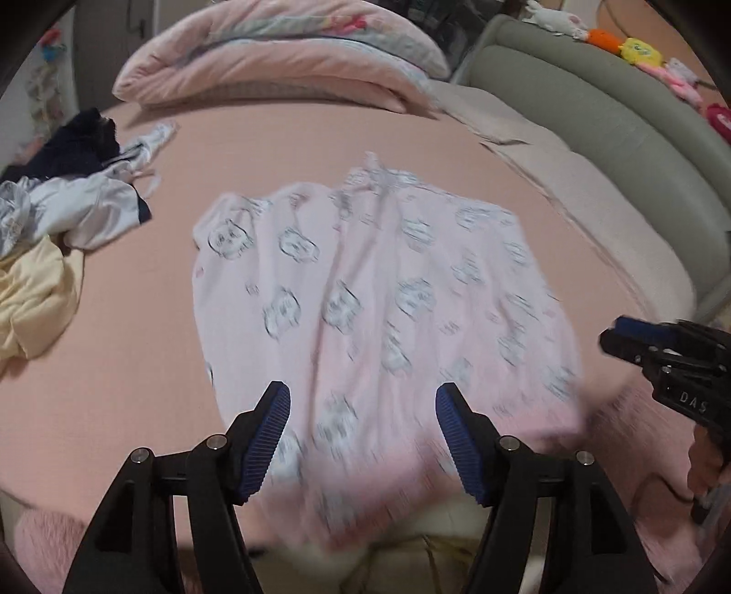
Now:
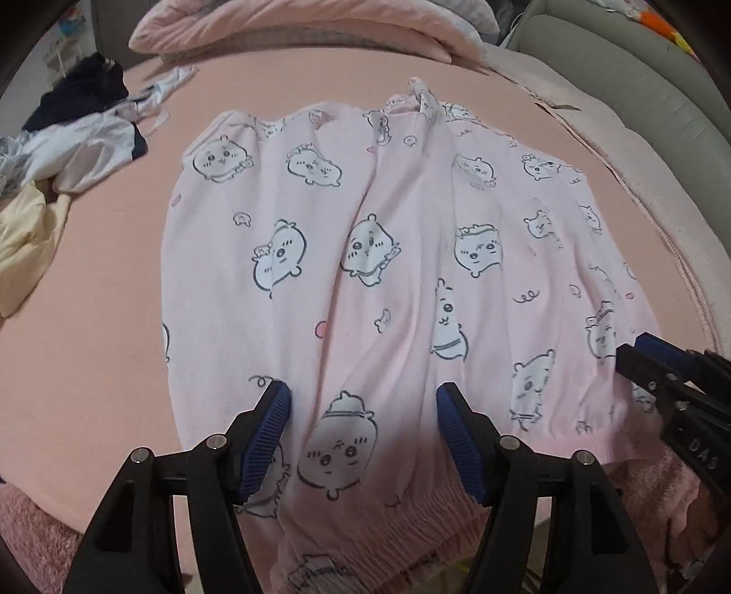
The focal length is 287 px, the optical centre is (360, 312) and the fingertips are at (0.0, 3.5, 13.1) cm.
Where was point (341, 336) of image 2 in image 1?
[326, 365]
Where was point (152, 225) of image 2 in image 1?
[177, 289]
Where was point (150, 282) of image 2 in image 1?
[185, 332]
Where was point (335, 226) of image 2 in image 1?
[317, 291]
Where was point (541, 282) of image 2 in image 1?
[464, 315]
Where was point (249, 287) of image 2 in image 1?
[263, 334]
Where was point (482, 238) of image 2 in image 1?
[418, 289]
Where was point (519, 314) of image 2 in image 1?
[444, 340]
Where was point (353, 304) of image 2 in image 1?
[333, 343]
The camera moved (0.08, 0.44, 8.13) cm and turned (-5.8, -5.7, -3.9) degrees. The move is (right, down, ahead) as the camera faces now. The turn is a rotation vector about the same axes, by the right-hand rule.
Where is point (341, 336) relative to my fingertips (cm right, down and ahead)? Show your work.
Same point in image 1: (326, 365)
Lens distortion: too large to triangulate
Depth ≈ 11.4 cm
Right of the camera = (x - centre x) · depth / focal length = (341 - 360) · 11.4 / 287 = -0.8 cm
Down from the camera = (y - centre y) · depth / focal length = (336 - 312) · 11.4 / 287 = 1.0 cm
From the fingertips = (right, down, depth) - fingertips = (-0.8, 1.0, 11.4) - (0.0, 3.5, 13.1) = (-0.8, -2.5, -1.7) cm
Would the fingertips close on that exact spot? no
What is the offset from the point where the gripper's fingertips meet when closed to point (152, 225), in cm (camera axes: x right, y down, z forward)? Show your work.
Same point in image 1: (177, 289)
Lens distortion: too large to triangulate
Depth ≈ 15.4 cm
Right of the camera ≈ -14.5 cm
Down from the camera ≈ -6.0 cm
From the fingertips = (right, down, depth) - fingertips = (-14.5, -6.0, 15.4) - (0.0, 3.5, 13.1) = (-14.5, -9.5, 2.3) cm
Would the fingertips close on that exact spot? no
